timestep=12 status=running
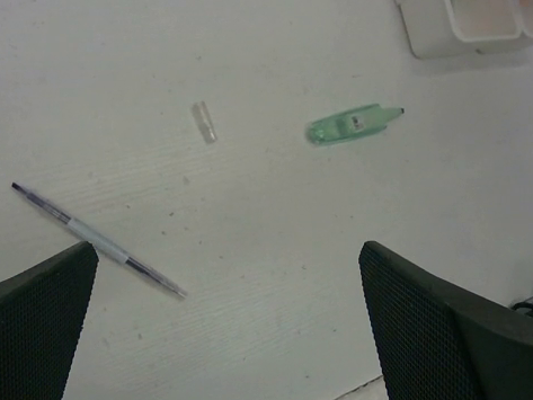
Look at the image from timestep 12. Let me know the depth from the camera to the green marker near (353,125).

roughly 0.406 m

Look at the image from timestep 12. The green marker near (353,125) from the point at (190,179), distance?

roughly 0.160 m

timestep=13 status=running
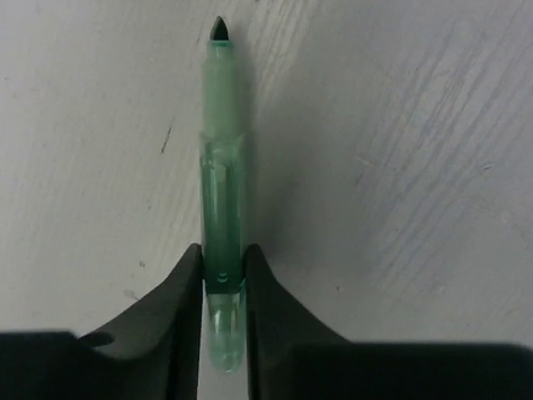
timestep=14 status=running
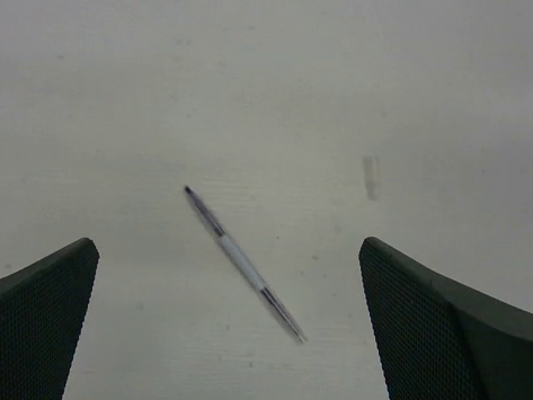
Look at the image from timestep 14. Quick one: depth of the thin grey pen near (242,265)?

roughly 0.325 m

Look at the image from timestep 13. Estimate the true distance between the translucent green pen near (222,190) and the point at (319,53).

roughly 0.050 m

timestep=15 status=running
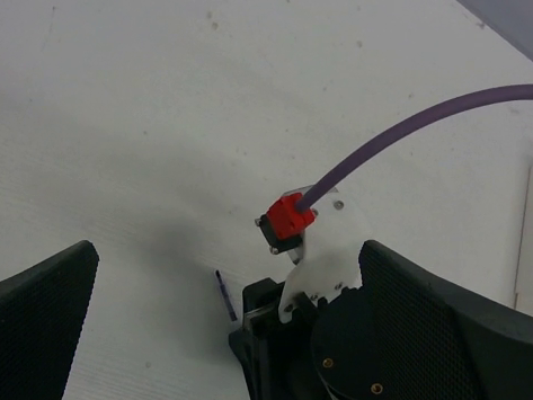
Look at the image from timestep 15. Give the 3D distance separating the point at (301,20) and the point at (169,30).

roughly 0.152 m

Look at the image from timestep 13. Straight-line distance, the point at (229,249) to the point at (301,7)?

roughly 0.075 m

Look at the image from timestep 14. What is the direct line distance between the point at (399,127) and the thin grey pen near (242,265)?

roughly 0.176 m

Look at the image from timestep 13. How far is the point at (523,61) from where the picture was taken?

roughly 0.122 m

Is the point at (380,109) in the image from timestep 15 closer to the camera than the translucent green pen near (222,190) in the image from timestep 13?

no

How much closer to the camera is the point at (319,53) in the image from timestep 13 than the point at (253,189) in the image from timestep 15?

0.283 m

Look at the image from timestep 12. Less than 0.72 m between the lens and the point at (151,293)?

yes

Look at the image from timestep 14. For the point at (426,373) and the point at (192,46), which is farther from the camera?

the point at (192,46)

